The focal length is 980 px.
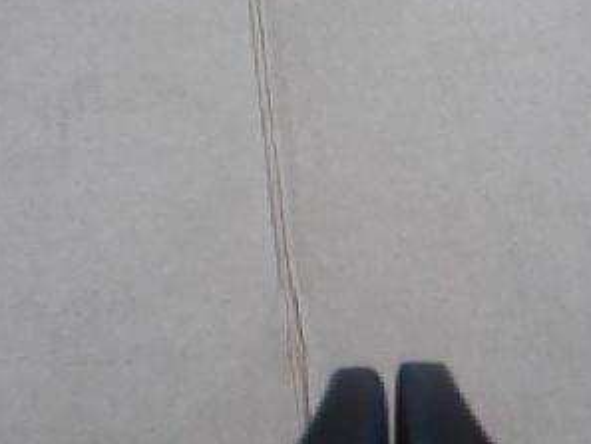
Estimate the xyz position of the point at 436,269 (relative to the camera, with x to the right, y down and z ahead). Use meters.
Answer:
(0.037, 0.013, 0.259)

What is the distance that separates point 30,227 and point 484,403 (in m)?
0.13

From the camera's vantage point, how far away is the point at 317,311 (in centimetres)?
25.9

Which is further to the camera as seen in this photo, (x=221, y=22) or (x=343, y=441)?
(x=221, y=22)

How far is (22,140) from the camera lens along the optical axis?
277 millimetres

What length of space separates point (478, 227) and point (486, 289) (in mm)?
17

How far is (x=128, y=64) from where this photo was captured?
0.918 feet

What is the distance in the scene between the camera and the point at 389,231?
0.26 metres

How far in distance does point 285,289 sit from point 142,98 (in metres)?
0.07

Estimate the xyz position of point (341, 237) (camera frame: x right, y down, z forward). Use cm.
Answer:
(1.2, 0.4, 26.3)

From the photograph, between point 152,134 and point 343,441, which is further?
point 152,134

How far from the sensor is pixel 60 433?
0.26 meters

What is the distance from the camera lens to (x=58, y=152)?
0.903 ft

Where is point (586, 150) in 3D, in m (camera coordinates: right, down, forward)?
(0.080, -0.020, 0.264)

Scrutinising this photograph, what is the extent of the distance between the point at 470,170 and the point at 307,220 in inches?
1.83

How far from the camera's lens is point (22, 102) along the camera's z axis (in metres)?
0.28

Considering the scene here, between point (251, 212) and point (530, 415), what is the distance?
9.0 cm

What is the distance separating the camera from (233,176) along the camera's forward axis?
0.27 meters

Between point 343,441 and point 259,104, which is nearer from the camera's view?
point 343,441

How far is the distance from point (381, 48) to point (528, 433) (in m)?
0.11

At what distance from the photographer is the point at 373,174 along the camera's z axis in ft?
0.88
